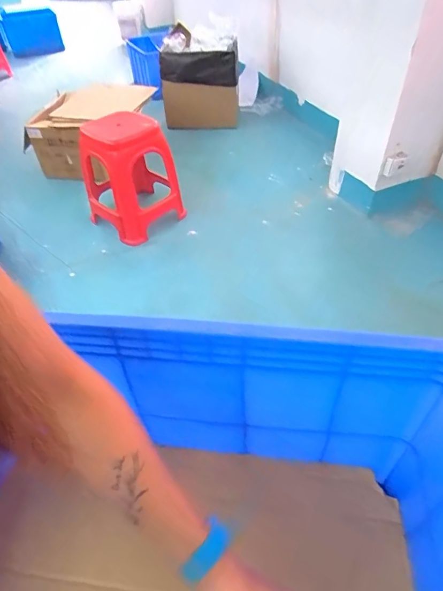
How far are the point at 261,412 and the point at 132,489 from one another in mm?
193

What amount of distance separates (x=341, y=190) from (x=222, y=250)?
71.4 cm

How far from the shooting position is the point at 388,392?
41.8 cm

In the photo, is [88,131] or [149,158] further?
[149,158]

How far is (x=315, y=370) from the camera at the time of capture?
0.404 meters

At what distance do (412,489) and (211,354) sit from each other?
32.9cm

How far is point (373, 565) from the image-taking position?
468 millimetres

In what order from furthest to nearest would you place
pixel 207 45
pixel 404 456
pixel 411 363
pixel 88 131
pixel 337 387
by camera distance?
pixel 207 45
pixel 88 131
pixel 404 456
pixel 337 387
pixel 411 363

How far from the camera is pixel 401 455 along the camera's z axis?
0.478 m

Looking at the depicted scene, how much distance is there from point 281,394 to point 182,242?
5.229ft

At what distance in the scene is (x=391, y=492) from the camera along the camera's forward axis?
1.706ft

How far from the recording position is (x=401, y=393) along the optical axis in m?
0.415

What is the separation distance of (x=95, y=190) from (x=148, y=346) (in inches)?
67.11

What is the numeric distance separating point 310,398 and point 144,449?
19.8 cm

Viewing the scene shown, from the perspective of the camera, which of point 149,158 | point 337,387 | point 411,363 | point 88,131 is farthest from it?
point 149,158

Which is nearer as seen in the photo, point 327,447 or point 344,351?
point 344,351

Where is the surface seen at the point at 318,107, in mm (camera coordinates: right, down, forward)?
(601, -1170, 2400)

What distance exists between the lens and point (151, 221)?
5.850 feet

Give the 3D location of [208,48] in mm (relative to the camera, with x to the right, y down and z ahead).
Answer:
(-77, -1446, 2264)

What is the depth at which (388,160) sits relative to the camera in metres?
1.734

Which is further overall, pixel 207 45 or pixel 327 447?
pixel 207 45

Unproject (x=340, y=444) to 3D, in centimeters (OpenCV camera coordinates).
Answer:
(15.7, 19.7, 51.0)

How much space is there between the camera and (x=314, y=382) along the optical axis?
42.0cm
